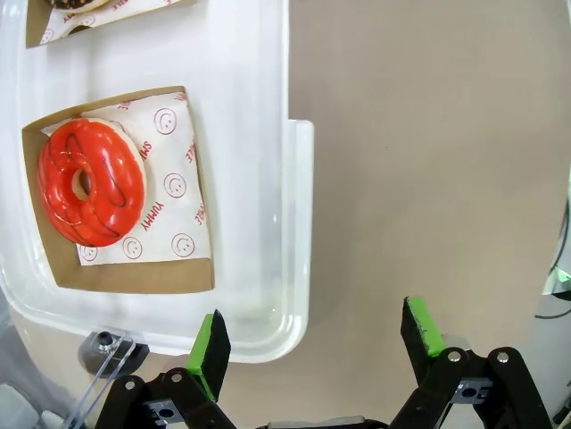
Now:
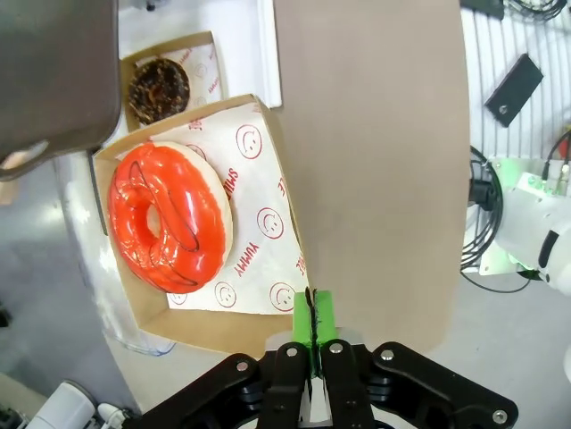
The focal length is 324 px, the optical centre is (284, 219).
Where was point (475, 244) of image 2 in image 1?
hidden
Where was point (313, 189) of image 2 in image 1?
[357, 140]
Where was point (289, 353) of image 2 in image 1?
on the gripper
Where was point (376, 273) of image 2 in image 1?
[439, 301]
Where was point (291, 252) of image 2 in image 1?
moved
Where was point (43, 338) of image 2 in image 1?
out of view
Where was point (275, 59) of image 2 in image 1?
out of view
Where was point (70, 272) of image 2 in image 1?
hidden
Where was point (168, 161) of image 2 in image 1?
moved
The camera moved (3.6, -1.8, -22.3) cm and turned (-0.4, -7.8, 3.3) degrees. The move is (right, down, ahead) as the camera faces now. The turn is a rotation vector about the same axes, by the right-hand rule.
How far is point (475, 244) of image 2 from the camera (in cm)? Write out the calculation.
In image 1: hidden, so can't triangulate
Depth ≈ 53.5 cm
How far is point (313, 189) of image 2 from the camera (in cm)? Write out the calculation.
In image 1: (357, 140)
Lens distortion: small
Without the rotation = (357, 140) rotated by (0.4, 7.8, -3.3) degrees = (400, 129)
Parallax in x = 400 - 313 = 87 px
Pixels from centre = 400 - 284 = 116 px
Depth = (focal length · move right - pixels from centre · move ahead) / parallax = (324 · 3.6 - 116 · (-22.3)) / 87 = (1166.4 - (-2586.8)) / 87 = 3753.2 / 87 = 43.1 cm
